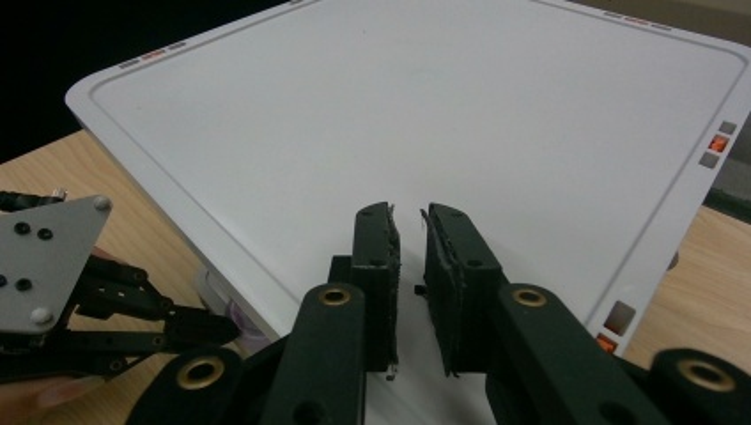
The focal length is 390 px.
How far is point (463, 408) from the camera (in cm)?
7.2
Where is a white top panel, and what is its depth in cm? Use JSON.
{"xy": [461, 107], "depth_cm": 16.6}
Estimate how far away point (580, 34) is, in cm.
21.2
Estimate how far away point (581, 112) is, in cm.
16.1
